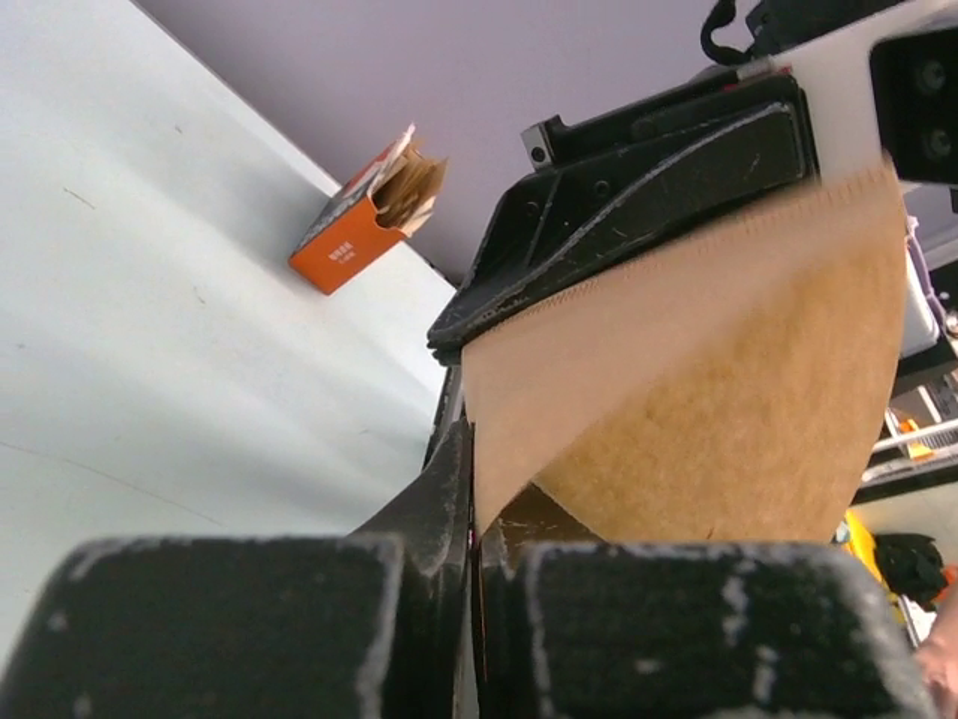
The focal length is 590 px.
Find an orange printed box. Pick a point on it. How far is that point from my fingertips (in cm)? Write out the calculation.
Where the fingertips would meet: at (476, 433), depth ~ 14.9 cm
Orange printed box: at (386, 201), depth ~ 55.9 cm
Forward = object depth - fingertip depth = 55.9 - 14.9 = 41.0 cm
Right of the fingertips ~ -9.1 cm
Down from the fingertips ~ -17.3 cm
Straight-line distance = sqrt(forward**2 + right**2 + down**2) = sqrt(41.0**2 + (-9.1)**2 + (-17.3)**2) = 45.4 cm
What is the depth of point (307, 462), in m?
0.52
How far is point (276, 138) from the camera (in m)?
0.66
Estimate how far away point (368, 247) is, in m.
0.56
